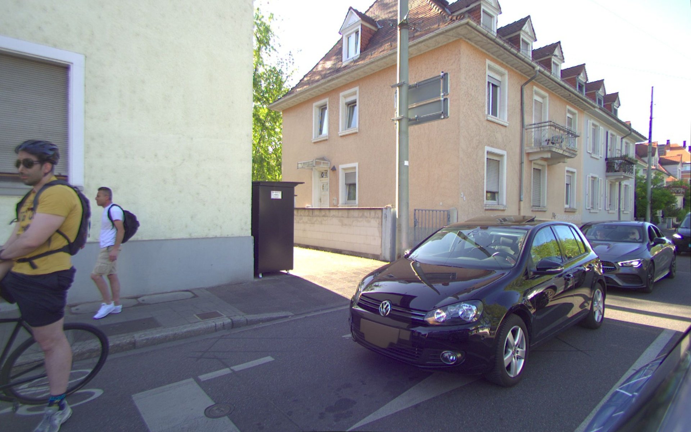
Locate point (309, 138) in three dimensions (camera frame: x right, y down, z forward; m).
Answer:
(-1.67, -3.72, 18.89)

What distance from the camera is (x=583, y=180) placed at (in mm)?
20180

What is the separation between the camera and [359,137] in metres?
15.9

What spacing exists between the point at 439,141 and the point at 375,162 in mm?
3174

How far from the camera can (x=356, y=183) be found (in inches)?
628

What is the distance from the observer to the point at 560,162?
17860 millimetres

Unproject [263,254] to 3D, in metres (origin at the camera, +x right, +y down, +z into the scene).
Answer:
(-1.61, 0.86, 7.44)

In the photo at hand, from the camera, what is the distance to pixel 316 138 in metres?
18.3

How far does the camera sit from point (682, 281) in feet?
26.8

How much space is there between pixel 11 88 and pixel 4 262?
398cm

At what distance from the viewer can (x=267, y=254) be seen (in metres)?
7.48

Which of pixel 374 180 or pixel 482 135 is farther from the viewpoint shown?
pixel 374 180

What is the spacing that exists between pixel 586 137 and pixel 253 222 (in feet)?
68.4

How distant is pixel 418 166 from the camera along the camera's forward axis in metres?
13.5

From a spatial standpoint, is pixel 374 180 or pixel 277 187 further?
pixel 374 180

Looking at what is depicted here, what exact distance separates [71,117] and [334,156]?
12.5 meters

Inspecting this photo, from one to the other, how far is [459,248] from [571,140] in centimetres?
1435

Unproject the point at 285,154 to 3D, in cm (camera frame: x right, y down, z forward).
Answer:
(-321, -317, 2075)

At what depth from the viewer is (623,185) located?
84.1 ft

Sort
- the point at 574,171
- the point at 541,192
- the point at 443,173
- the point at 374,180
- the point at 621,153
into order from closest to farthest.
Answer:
the point at 443,173, the point at 374,180, the point at 541,192, the point at 574,171, the point at 621,153

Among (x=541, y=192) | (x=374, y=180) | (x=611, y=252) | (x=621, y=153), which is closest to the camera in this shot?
(x=611, y=252)

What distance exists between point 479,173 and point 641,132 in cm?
2313

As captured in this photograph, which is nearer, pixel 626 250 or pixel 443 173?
pixel 626 250
